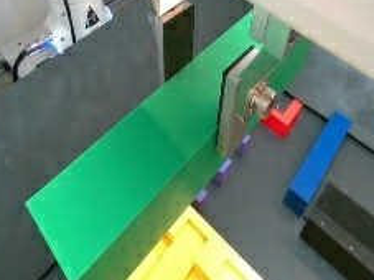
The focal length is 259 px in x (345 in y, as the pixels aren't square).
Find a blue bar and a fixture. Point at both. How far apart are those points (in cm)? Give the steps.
Blue bar: at (317, 167), depth ~ 46.7 cm
Fixture: at (350, 233), depth ~ 43.6 cm
Gap in the image plane ~ 9.4 cm
Depth gap = 46.7 - 43.6 = 3.1 cm
Total distance = sqrt(gap in the image plane**2 + depth gap**2) = sqrt(9.4**2 + 3.1**2) = 9.9 cm
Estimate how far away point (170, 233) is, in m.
0.387
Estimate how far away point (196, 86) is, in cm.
15.9
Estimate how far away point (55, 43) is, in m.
0.582
